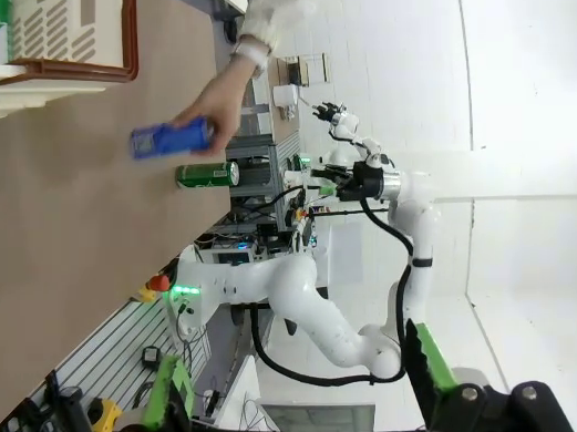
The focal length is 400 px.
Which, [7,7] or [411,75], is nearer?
[7,7]

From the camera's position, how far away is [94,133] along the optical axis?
1.890 feet

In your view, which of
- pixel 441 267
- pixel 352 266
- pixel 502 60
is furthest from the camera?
pixel 441 267

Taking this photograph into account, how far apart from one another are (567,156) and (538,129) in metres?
0.47

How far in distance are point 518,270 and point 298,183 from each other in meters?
3.13

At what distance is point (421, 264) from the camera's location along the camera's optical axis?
3.342ft

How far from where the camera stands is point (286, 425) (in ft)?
3.88

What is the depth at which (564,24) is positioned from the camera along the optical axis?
328.4 centimetres

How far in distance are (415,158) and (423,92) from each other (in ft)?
2.41

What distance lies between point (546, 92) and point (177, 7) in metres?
4.18

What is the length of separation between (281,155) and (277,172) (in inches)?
8.43

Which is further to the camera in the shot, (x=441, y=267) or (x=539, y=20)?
(x=441, y=267)

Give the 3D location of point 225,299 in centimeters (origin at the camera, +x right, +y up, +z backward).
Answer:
(-17.3, -22.9, -107.6)

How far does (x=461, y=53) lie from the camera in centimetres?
375.2

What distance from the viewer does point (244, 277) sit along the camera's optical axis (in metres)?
1.05

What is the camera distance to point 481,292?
172.39 inches

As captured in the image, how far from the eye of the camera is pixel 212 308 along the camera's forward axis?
3.610 ft

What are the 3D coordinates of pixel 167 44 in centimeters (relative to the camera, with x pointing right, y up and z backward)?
(-26.6, 38.6, -81.6)

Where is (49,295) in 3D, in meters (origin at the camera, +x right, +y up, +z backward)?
(-0.318, -0.102, -0.462)

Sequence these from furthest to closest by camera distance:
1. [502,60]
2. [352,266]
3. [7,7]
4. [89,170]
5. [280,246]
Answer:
[502,60] → [280,246] → [352,266] → [89,170] → [7,7]

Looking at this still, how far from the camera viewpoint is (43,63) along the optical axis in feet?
0.74

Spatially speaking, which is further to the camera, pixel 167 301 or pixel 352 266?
pixel 352 266

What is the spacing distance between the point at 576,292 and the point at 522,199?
4.412 ft
